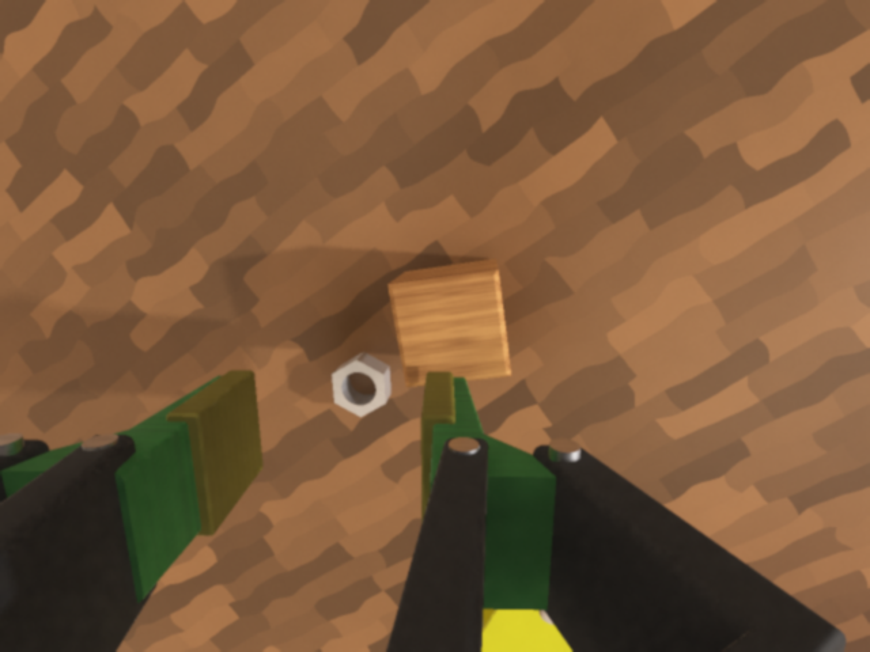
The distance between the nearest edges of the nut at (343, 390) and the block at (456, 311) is 10 millimeters.
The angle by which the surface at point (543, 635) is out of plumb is 90°.
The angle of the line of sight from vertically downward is 15°.
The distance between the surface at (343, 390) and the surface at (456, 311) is 51 millimeters.
